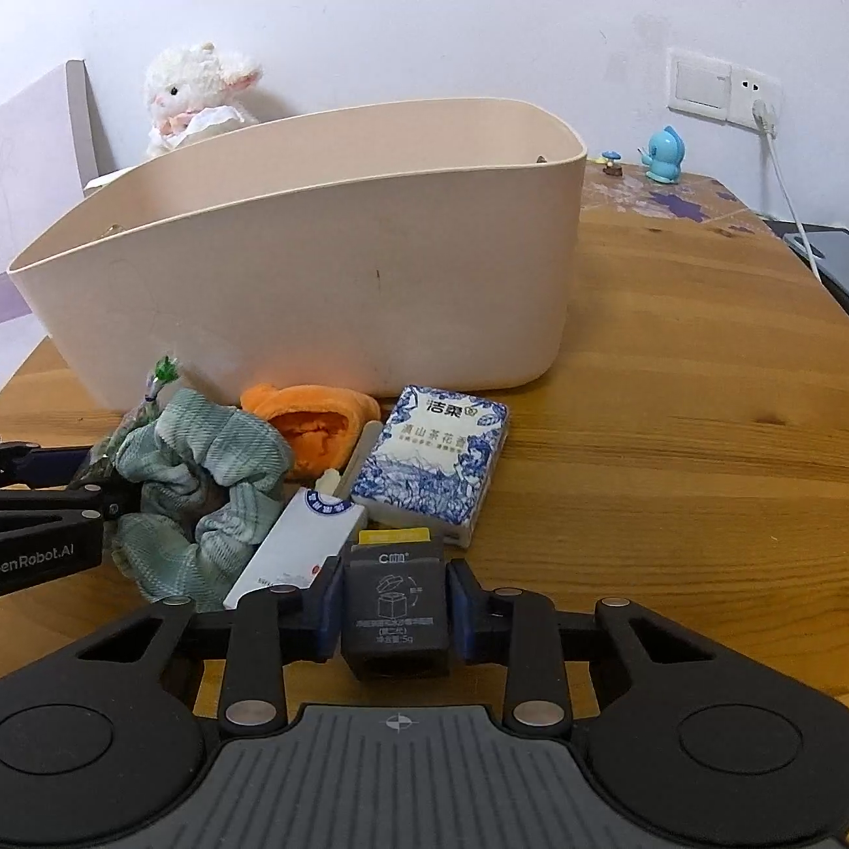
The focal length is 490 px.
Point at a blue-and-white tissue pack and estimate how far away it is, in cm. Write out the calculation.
Location: (428, 469)
Edges: (377, 441), (489, 480)
Apparent span = √((489 − 377)² + (480 − 441)²) = 119 px
Physical span ≈ 4.9 cm
Depth = focal length × physical span ÷ apparent span = 490 × 4.9 ÷ 119 = 20.2 cm
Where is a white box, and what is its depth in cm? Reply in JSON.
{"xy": [315, 526], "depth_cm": 18.7}
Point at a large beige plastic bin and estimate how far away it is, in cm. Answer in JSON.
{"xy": [381, 249], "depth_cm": 16.9}
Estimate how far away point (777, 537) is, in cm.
16.9
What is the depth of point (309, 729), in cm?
5.5
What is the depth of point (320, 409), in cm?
21.0
